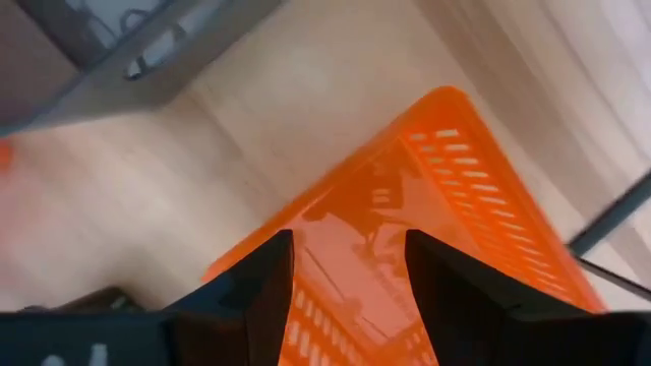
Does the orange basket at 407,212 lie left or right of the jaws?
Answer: right
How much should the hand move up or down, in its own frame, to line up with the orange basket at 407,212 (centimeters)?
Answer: You'd move 2.0cm down.
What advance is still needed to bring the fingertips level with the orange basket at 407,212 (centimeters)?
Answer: 6.4cm or so.
